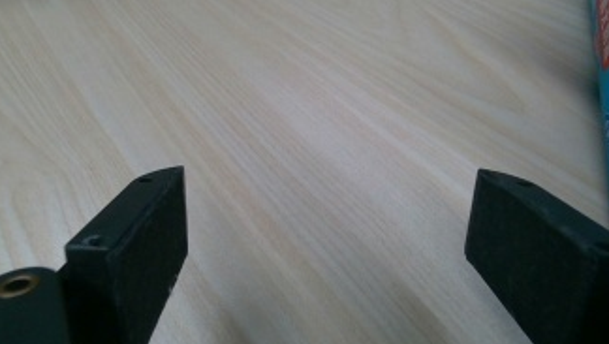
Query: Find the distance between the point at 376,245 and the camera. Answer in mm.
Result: 129
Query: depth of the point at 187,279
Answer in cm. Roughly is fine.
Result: 12
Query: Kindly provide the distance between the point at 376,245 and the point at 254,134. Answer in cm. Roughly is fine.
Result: 6
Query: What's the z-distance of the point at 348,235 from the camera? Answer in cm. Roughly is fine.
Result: 13
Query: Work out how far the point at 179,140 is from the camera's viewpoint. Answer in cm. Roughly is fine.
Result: 15
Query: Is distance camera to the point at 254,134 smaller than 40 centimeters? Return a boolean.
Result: true
